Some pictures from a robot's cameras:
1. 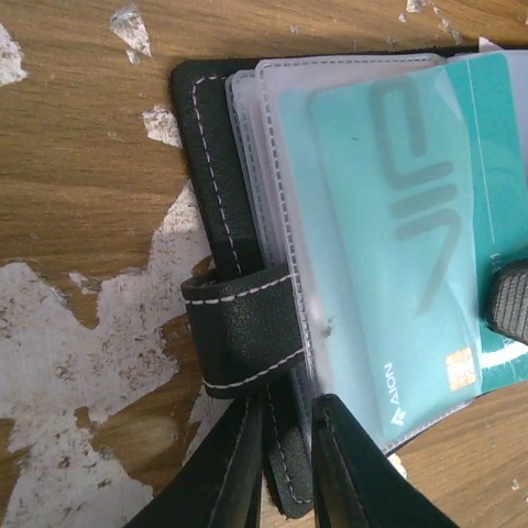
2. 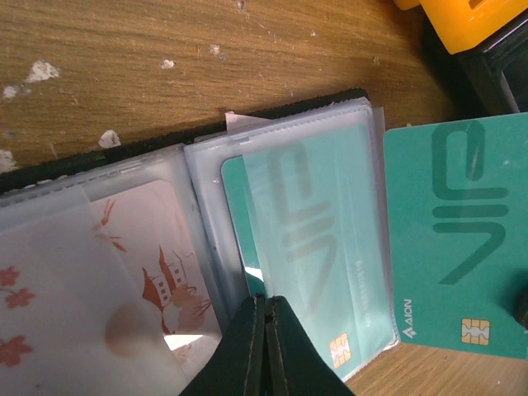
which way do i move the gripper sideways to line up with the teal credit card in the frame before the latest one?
right

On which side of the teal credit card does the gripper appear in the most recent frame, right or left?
left

